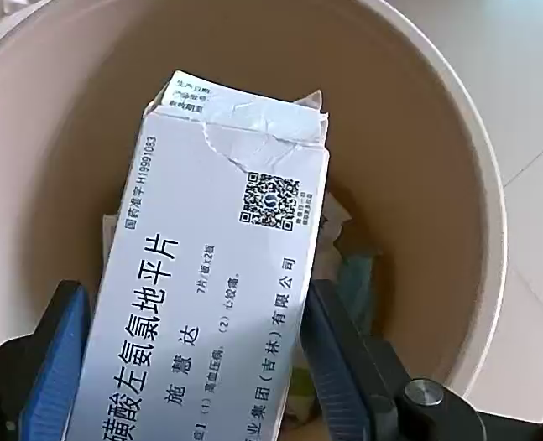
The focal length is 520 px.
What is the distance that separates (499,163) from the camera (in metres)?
0.896

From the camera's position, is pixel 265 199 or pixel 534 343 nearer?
pixel 265 199

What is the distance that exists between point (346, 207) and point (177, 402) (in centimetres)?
28.8

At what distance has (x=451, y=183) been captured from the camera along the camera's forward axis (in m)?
0.199

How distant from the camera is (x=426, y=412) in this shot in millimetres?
78

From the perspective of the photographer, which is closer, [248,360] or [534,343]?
[248,360]

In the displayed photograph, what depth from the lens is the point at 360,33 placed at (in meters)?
0.213

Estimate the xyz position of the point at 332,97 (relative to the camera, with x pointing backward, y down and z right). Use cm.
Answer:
(-27.4, -6.5, 3.4)

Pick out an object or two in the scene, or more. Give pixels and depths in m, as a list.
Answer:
- white torn medicine carton [206, 307]: 0.110 m
- round beige plastic bin [458, 146]: 0.187 m

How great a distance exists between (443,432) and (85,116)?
0.278 m

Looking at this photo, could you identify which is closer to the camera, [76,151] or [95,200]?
[76,151]

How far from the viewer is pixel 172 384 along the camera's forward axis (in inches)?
4.11

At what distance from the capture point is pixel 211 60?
0.928ft

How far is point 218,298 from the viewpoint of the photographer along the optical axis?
11.0 cm

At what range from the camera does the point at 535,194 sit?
0.870 meters

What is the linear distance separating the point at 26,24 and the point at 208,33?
9.6cm

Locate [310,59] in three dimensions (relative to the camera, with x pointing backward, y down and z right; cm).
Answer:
(-25.3, -8.1, 2.1)
